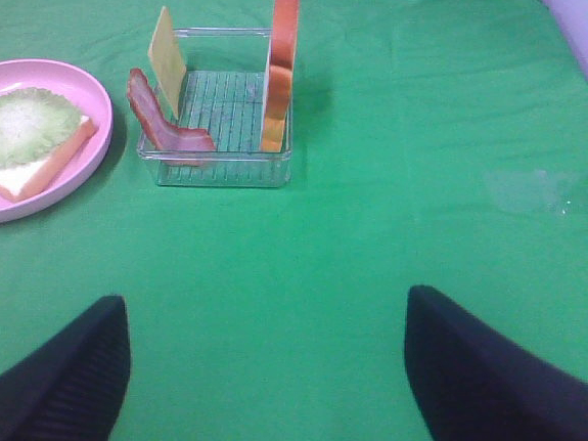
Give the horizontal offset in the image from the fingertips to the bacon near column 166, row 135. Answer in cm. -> 8.3 centimeters to the left
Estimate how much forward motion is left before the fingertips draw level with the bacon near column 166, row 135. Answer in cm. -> About 37.7 centimeters
